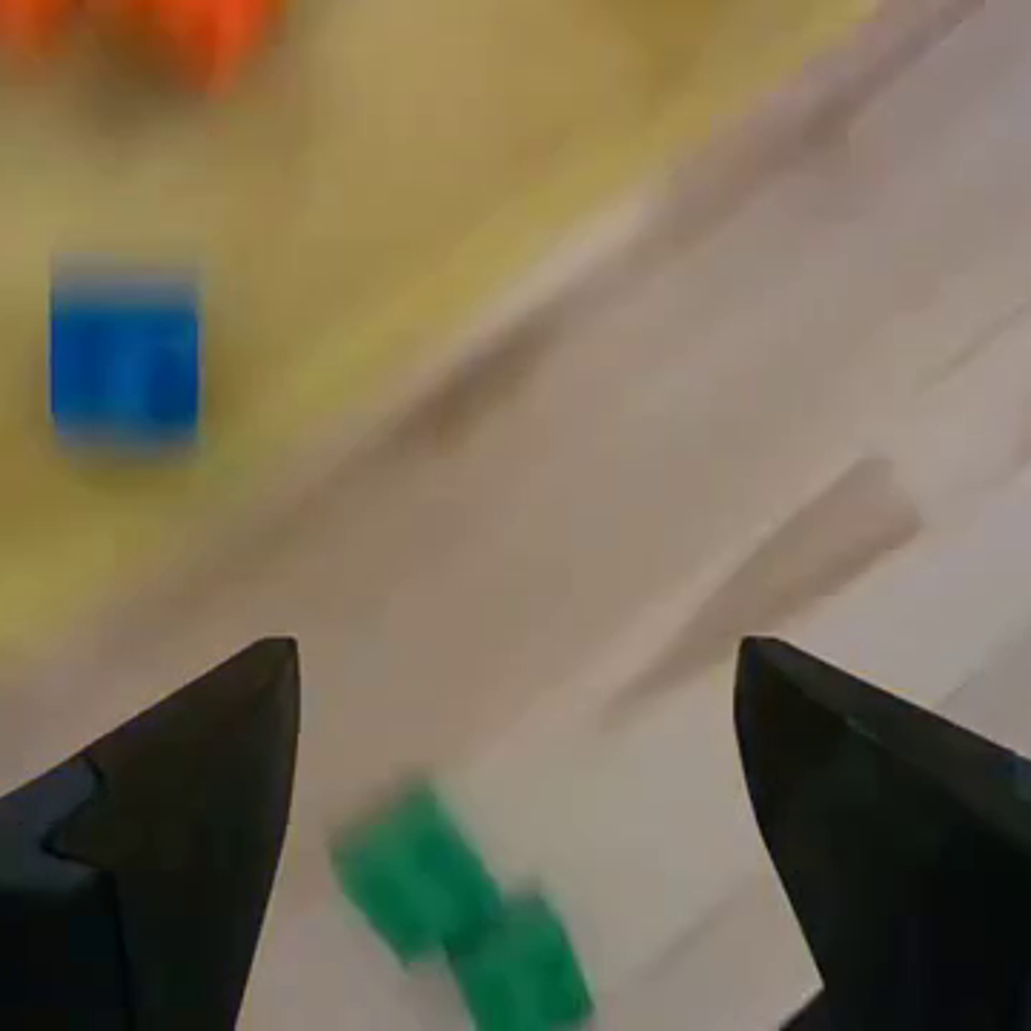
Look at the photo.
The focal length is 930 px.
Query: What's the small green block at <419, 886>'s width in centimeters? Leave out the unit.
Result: 3.6
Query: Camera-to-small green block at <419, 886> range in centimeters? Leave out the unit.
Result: 25.9
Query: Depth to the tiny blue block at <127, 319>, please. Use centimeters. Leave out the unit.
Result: 20.8
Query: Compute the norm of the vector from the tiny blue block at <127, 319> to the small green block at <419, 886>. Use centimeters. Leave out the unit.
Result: 16.8
